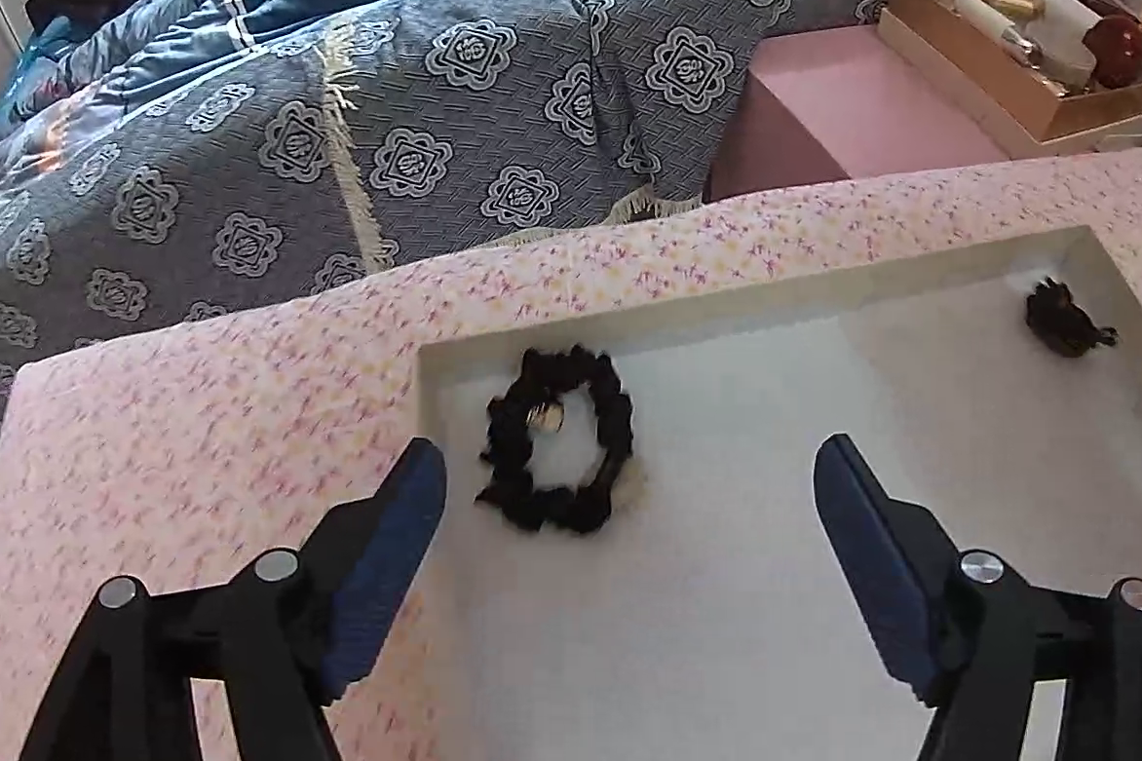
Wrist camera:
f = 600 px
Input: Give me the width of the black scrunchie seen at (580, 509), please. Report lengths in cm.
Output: That'd be about 5.1 cm.
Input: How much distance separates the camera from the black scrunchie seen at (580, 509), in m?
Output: The camera is 0.199 m from the black scrunchie seen at (580, 509).
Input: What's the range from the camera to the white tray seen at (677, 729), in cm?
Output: 15.9 cm from the camera.
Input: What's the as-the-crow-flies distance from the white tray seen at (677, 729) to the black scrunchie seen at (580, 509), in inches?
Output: My estimate is 3.4 in.
